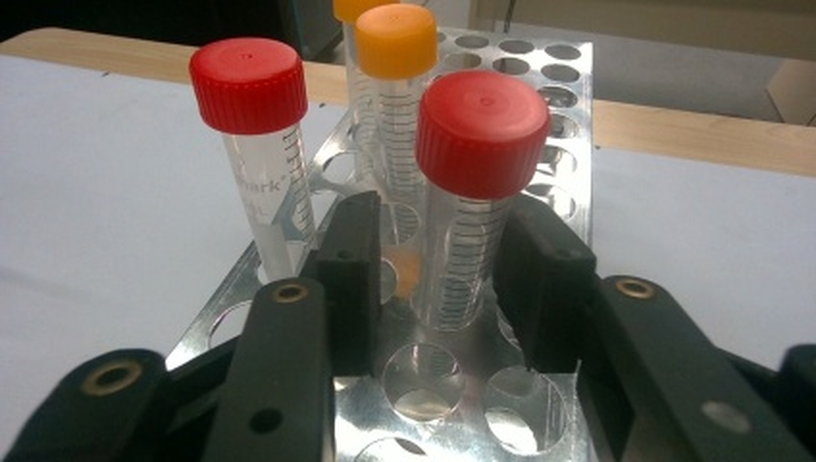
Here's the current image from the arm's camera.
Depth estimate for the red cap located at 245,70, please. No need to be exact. I'd estimate 0.08 metres.
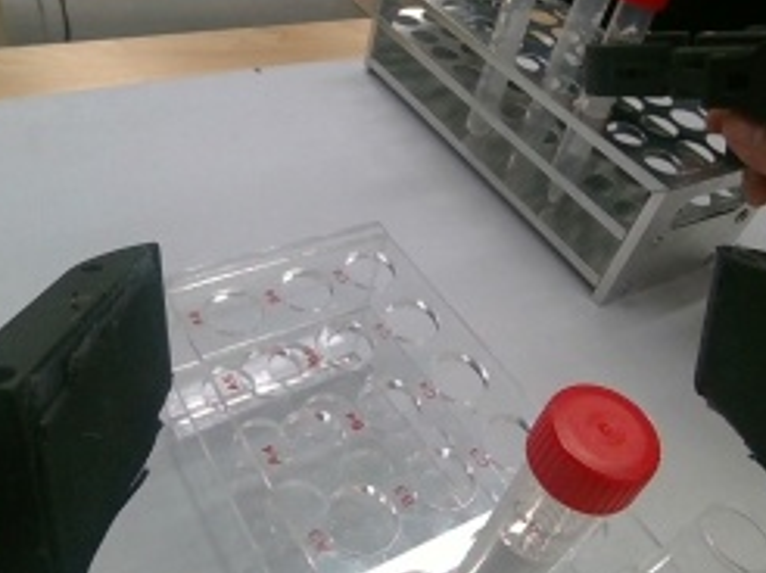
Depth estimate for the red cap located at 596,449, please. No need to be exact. I'd estimate 0.11 metres.
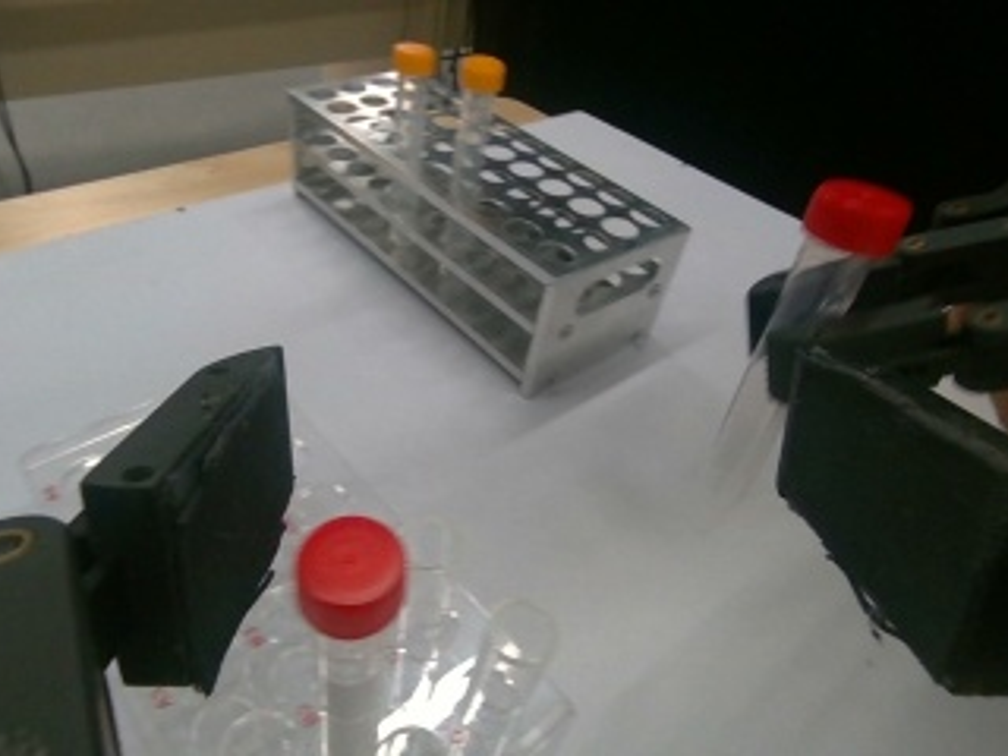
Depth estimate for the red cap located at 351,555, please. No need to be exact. I'd estimate 0.13 metres.
